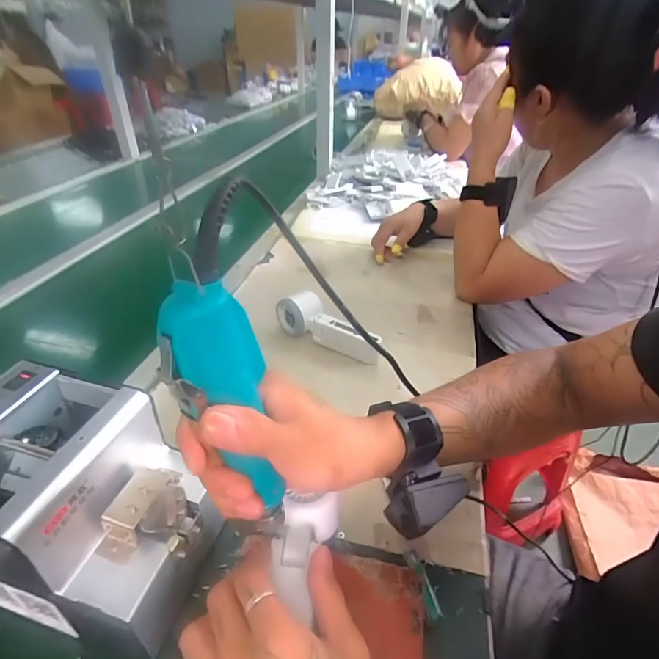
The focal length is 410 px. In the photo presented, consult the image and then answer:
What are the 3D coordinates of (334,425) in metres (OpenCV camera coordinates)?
(0.003, 0.062, 0.270)

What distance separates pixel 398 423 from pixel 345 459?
0.200 feet

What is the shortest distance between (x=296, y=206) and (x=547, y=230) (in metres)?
0.66

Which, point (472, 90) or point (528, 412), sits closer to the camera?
point (528, 412)

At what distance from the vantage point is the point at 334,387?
1.783ft

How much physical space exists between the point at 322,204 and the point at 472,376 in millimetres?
766

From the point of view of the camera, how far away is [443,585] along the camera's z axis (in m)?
0.35

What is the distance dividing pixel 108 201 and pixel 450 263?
4.471ft

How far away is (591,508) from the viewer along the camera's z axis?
117.4 cm

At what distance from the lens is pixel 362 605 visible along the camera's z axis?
30.4cm

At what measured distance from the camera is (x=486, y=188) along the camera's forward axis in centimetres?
63.7

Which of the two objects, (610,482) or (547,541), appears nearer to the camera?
(547,541)

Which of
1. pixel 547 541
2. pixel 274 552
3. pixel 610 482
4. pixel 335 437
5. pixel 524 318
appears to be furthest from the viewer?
pixel 610 482

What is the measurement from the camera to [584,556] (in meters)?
1.02

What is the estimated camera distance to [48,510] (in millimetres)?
249

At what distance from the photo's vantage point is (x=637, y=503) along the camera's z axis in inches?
45.62

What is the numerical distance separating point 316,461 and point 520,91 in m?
0.63

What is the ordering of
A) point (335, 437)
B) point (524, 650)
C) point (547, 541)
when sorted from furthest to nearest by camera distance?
1. point (547, 541)
2. point (524, 650)
3. point (335, 437)

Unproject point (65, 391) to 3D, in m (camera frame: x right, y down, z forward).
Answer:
(-0.218, 0.051, 0.342)

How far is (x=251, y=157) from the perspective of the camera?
153.4 cm

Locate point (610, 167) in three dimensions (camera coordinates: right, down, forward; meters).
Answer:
(0.386, -0.222, 0.568)

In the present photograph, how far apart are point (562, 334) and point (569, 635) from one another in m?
0.49
